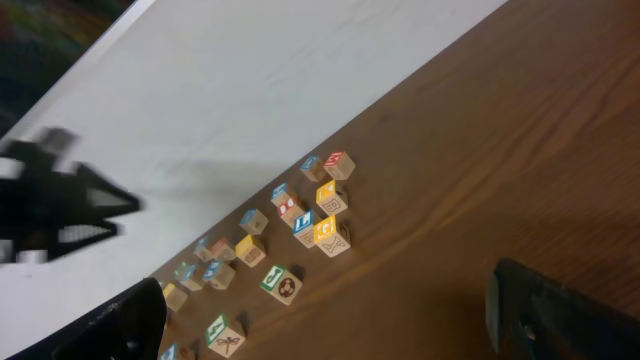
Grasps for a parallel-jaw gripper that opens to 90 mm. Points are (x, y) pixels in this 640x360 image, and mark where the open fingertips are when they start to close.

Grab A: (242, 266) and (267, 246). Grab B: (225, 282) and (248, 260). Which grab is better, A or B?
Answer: A

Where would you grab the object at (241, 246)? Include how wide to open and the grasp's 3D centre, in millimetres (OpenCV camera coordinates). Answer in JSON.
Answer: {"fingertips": [[238, 277], [270, 231]], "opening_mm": 79, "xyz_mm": [-89, 108, 468]}

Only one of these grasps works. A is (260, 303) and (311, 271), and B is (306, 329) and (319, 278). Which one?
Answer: A

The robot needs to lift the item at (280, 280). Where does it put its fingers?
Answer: [[271, 309], [298, 267]]

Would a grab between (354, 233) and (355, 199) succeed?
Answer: No

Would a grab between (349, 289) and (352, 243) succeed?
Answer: No

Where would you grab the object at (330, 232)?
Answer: [[319, 262], [356, 220]]

